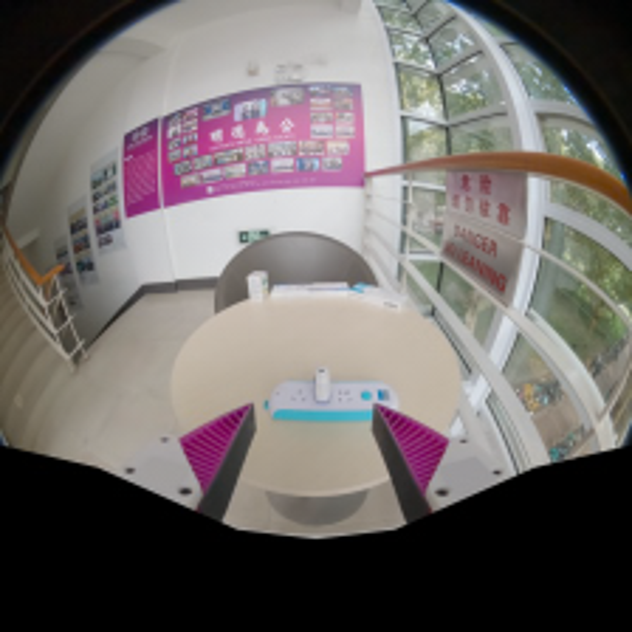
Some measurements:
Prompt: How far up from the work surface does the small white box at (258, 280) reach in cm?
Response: 6.6 centimeters

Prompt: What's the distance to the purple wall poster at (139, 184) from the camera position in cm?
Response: 200.8 centimeters

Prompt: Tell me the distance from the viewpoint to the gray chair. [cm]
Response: 129.3 centimeters

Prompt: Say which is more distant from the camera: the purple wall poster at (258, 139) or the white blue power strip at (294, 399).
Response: the purple wall poster

